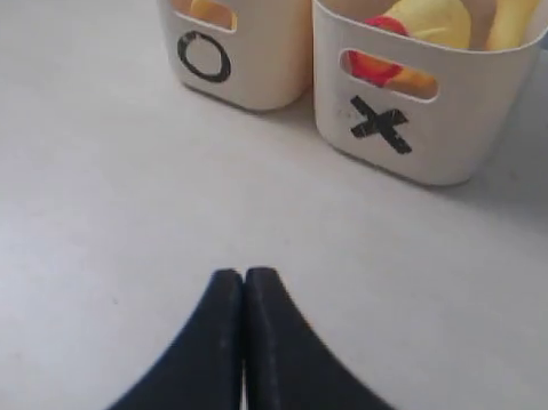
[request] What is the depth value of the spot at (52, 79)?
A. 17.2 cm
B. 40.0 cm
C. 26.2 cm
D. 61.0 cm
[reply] D
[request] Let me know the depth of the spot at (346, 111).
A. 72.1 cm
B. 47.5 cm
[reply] B
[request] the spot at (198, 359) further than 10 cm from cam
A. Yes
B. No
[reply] B
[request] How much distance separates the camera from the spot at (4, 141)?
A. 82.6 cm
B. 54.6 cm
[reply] B
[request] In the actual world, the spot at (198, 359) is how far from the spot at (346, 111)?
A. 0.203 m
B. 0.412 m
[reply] B
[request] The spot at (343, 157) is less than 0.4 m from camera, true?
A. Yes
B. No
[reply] B
